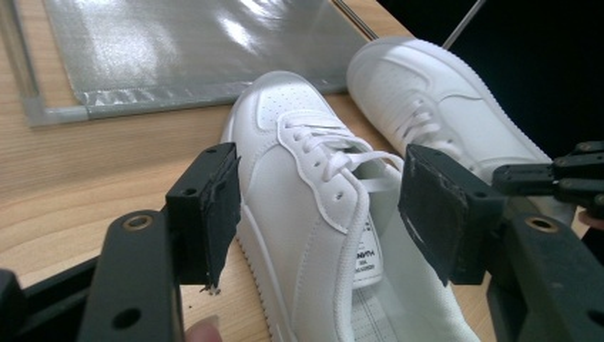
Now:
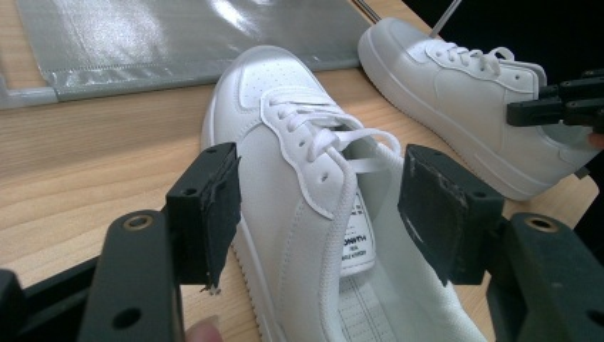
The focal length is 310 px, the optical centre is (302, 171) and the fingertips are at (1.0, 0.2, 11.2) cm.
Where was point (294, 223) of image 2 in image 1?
[310, 237]
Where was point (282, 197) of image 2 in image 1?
[300, 213]
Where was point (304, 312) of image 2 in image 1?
[319, 320]
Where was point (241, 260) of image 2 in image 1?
[255, 271]
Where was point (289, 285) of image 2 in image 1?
[305, 295]
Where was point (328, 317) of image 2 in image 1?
[342, 324]
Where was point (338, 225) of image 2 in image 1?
[352, 239]
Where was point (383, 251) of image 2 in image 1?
[390, 266]
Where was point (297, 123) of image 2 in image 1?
[312, 145]
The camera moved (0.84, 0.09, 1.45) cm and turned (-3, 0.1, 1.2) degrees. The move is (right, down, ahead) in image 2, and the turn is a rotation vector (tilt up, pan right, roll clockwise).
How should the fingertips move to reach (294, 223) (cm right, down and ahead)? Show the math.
In image 1: (310, 237)
Lens distortion: small
Corrected for the turn = (310, 237) rotated by (3, -0.1, -1.2) degrees = (311, 220)
Shift in x = 311 - 294 = 17 px
Pixels from centre = 311 - 302 = 9 px
Depth = (focal length * move right - pixels from centre * move ahead) / shift = (310 * 0.84 - 9 * 1.45) / 17 = (260.4 - 13.05) / 17 = 247.35 / 17 = 14.5 cm
Right of the camera = (x - centre x) * depth / focal length = (294 - 302) * 14.5 / 310 = -0.4 cm
Down from the camera = (y - centre y) * depth / focal length = (223 - 171) * 14.5 / 310 = 2.4 cm
From the fingertips = (right, down, depth) - fingertips = (-0.4, 2.4, 14.5) - (1.0, 0.2, 11.2) = (-1.4, 2.2, 3.3) cm
Between the fingers? no
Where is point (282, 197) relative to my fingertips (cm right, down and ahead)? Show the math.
In image 1: (300, 213)
Lens distortion: small
Corrected for the turn = (300, 213) rotated by (3, -0.1, -1.2) degrees = (300, 197)
Shift in x = 300 - 282 = 18 px
Pixels from centre = 300 - 302 = -2 px
Depth = (focal length * move right - pixels from centre * move ahead) / shift = (310 * 0.84 - (-2) * 1.45) / 18 = (260.4 - (-2.9)) / 18 = 263.3 / 18 = 14.6 cm
Right of the camera = (x - centre x) * depth / focal length = (282 - 302) * 14.6 / 310 = -0.9 cm
Down from the camera = (y - centre y) * depth / focal length = (197 - 171) * 14.6 / 310 = 1.2 cm
From the fingertips = (right, down, depth) - fingertips = (-0.9, 1.2, 14.6) - (1.0, 0.2, 11.2) = (-1.9, 1.0, 3.4) cm
Between the fingers? no
